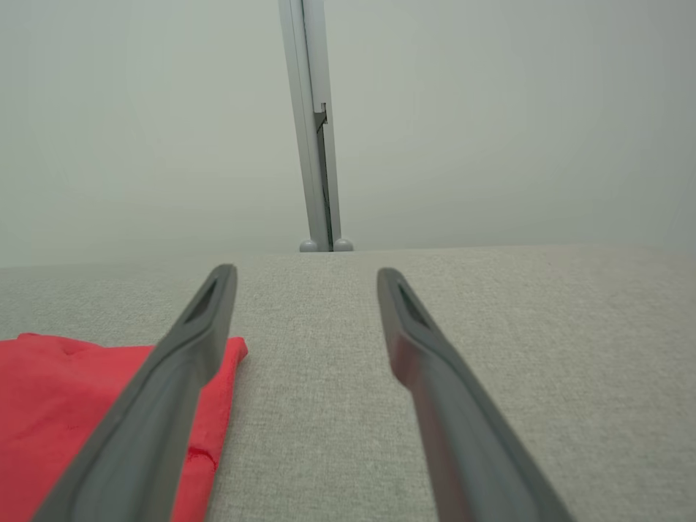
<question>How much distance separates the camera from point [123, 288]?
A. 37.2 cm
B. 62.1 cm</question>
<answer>A</answer>
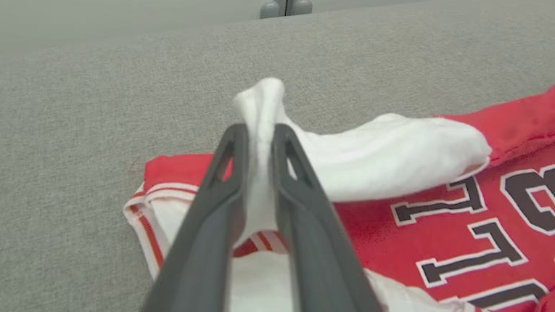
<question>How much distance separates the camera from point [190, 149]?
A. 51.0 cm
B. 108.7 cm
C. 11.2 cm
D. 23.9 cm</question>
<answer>D</answer>
